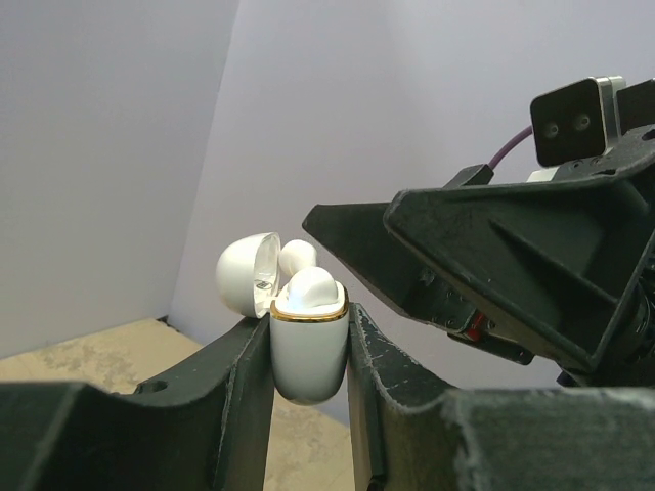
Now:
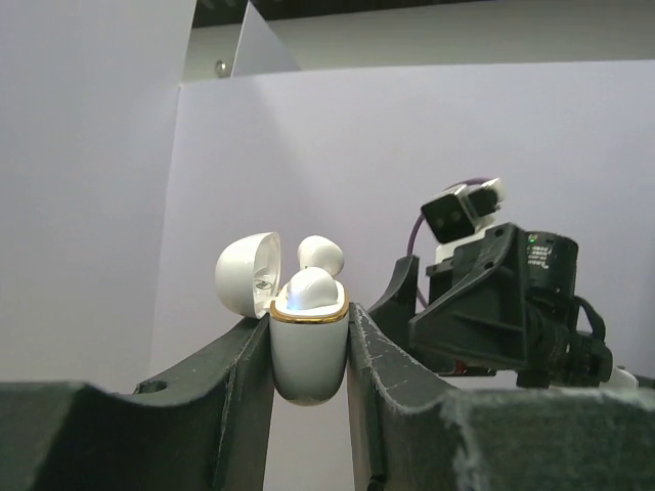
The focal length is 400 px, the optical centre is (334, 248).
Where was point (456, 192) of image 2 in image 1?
moved
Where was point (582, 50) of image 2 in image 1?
out of view
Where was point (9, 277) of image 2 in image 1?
[47, 71]
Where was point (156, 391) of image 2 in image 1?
on the gripper
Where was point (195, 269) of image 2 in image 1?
[252, 120]
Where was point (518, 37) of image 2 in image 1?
out of view
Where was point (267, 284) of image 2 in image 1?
moved
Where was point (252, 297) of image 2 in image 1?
moved
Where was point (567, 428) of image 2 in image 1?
on the gripper
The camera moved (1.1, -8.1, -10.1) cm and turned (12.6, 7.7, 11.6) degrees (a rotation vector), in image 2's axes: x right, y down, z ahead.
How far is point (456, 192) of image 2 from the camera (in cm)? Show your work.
Match in image 1: it moved, so can't triangulate
Depth ~ 33.2 cm
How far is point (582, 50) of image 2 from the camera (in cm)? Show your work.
Match in image 1: out of view, so can't triangulate
Depth ~ 193.8 cm
